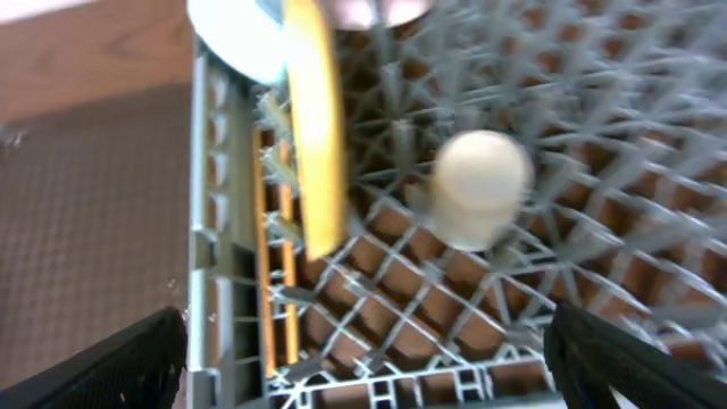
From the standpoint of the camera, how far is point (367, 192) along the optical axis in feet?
1.145

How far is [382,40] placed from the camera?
397 mm

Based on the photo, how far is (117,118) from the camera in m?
0.442

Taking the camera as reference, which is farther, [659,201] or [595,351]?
[659,201]

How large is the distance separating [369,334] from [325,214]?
0.485ft

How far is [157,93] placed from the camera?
1.452ft

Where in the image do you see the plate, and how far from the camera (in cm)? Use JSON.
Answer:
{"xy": [240, 34], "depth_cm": 30.1}

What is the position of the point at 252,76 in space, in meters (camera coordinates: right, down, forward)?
(-0.094, -0.111, 0.323)

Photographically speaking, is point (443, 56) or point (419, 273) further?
point (443, 56)

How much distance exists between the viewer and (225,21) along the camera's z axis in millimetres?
299

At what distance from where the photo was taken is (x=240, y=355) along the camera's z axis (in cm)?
28.5

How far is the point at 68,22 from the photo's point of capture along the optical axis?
519 mm

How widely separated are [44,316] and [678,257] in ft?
1.924

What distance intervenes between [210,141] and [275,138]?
90 mm

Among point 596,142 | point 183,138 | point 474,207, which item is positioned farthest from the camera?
point 183,138

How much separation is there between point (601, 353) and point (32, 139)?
1.986 ft

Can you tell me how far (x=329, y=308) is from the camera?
13.07 inches

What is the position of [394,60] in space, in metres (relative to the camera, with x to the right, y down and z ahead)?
(0.037, -0.150, 0.388)
